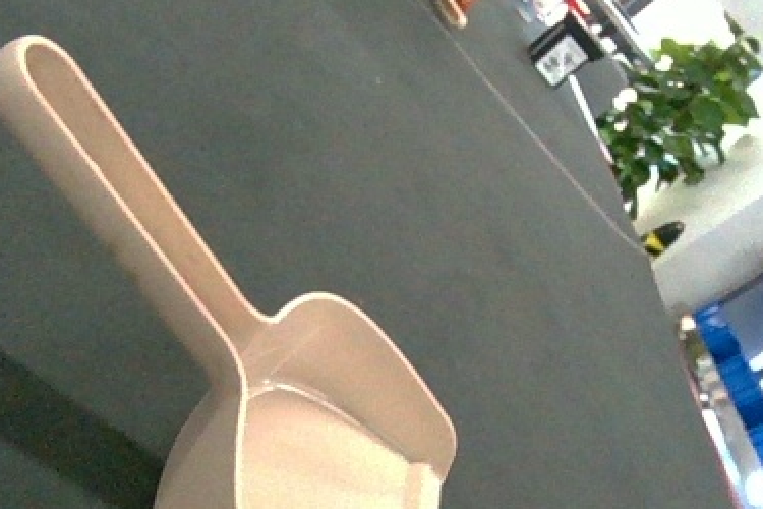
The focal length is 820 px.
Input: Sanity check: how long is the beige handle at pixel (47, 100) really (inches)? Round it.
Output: Around 5 in, longest side.
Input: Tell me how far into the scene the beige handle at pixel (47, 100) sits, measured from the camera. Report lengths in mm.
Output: Maybe 247 mm.
